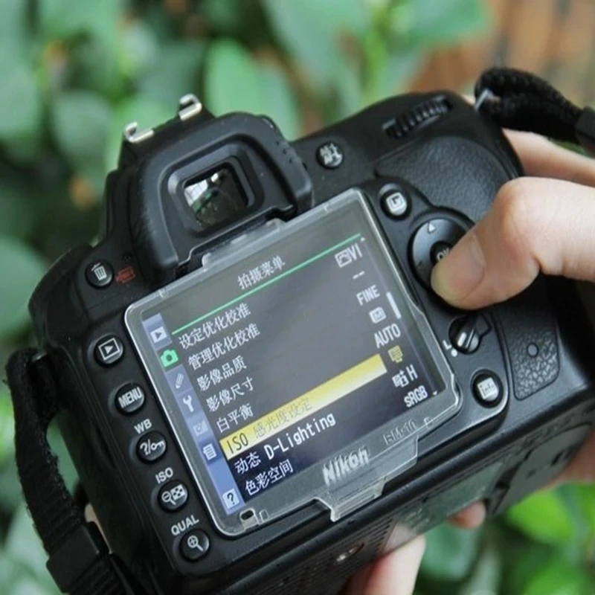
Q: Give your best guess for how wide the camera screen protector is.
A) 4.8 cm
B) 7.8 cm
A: B)
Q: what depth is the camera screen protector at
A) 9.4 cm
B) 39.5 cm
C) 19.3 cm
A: B)
